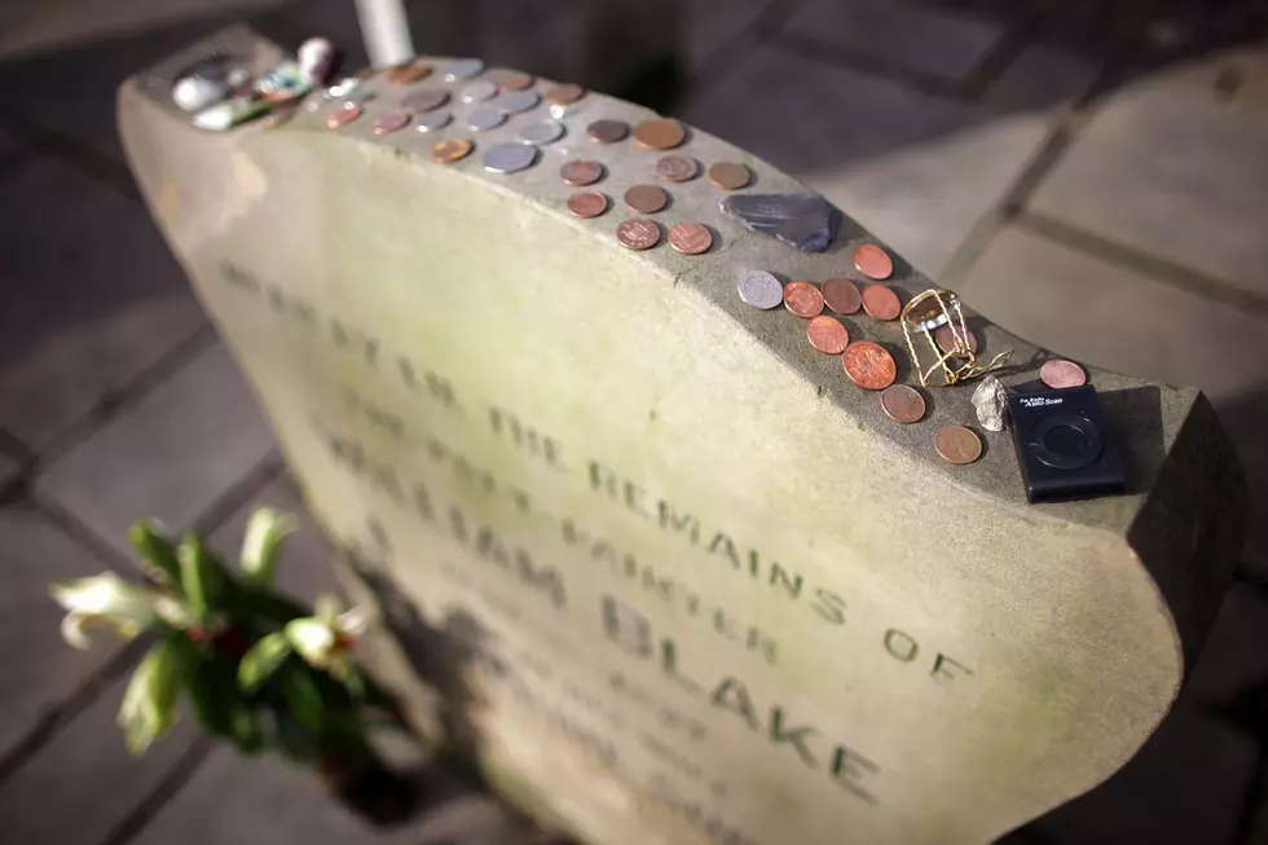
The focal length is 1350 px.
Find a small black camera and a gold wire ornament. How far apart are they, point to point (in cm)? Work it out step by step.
Small black camera: at (1064, 445), depth ≈ 53.5 cm
Gold wire ornament: at (960, 350), depth ≈ 58.0 cm
Difference in the image plane ≈ 5.0 cm
Depth difference = 58.0 - 53.5 = 4.5 cm
Straight-line distance = √(difference in the image plane² + depth difference²) = √(5.0² + 4.5²) = 6.7 cm
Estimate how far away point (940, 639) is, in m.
0.609
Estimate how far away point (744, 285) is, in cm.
58.7
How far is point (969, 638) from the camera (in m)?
0.596
